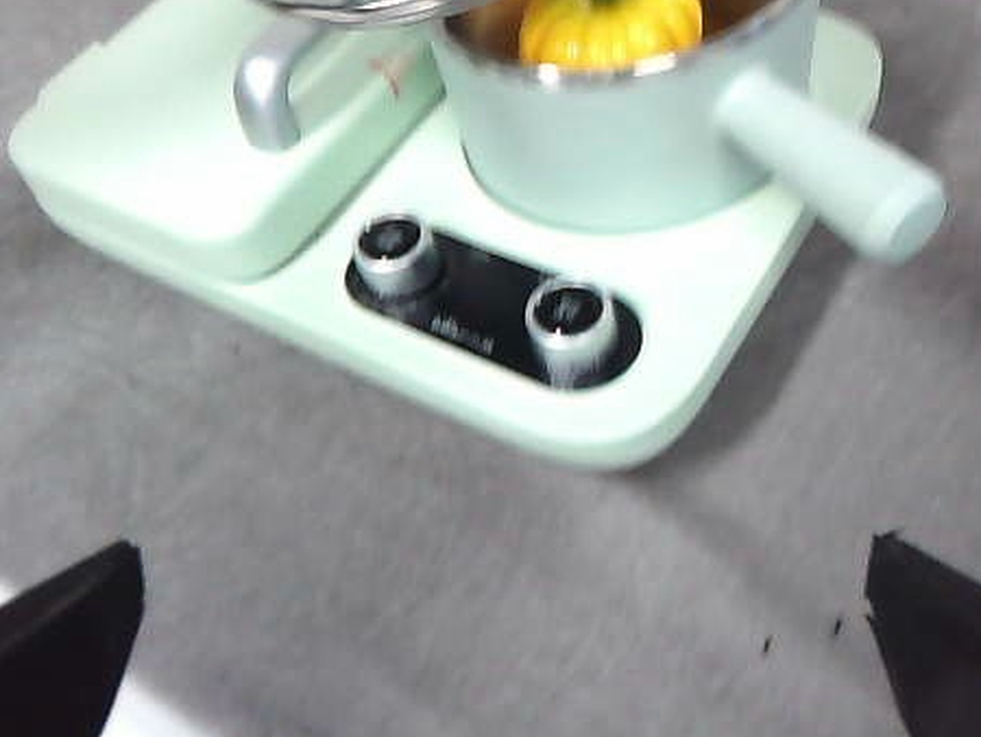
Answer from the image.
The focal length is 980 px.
For a straight-on approach to the yellow pumpkin, what lateral and vertical repositioning does the gripper need first?
right 0.044 m; up 0.049 m
